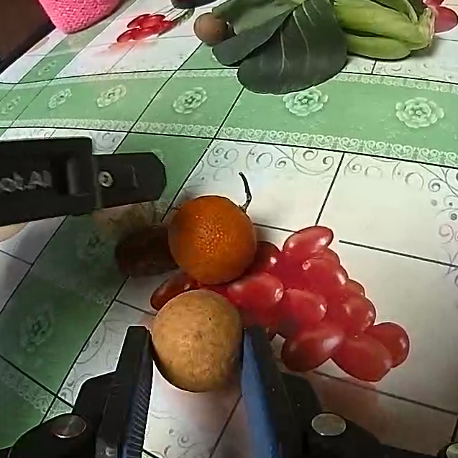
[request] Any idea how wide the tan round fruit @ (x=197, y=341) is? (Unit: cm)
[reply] 2.4 centimetres.
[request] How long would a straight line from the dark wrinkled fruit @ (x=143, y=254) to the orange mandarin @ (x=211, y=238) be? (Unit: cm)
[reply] 3.7 centimetres.
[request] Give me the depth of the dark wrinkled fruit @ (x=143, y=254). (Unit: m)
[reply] 0.173 metres.
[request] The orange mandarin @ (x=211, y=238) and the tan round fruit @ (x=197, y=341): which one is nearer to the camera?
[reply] The tan round fruit.
